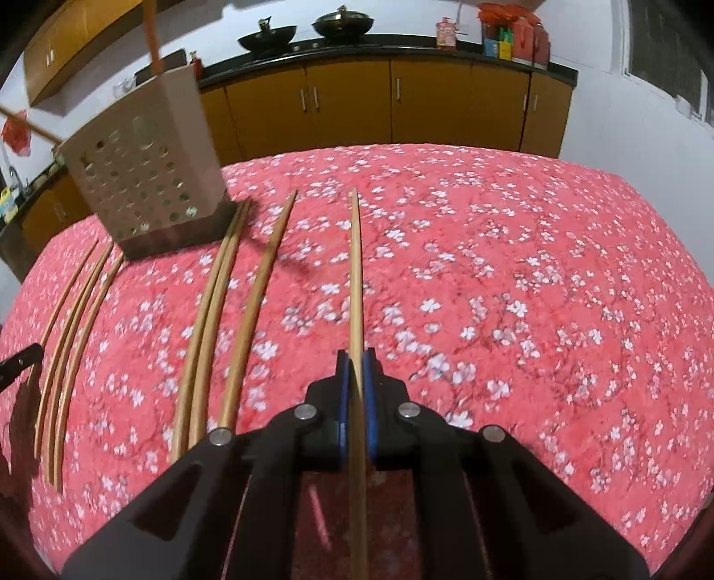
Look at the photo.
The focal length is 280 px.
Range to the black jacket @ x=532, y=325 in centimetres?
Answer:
I can't spot any black jacket.
What's the spatial distance between the surface at x=490, y=368 and the perforated holder @ x=138, y=178 in centimetres?
Answer:
26.3 centimetres.
